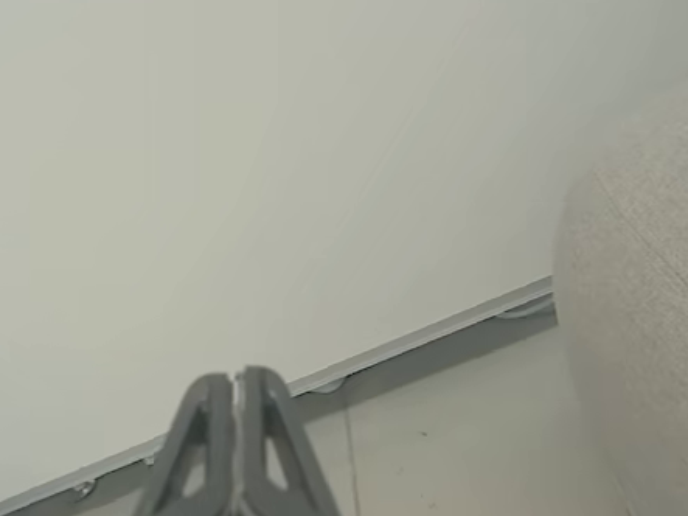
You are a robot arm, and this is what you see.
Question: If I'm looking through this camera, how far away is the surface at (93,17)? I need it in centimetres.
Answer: 65.7

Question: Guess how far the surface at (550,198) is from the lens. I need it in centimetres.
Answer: 79.9

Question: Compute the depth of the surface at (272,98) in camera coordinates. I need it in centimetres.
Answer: 71.5

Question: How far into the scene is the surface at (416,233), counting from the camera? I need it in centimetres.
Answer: 80.0

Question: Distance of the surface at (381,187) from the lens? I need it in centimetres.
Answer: 77.1

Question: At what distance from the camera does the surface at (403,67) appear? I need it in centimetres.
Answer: 72.0

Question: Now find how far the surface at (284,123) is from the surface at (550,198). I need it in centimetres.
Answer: 27.5

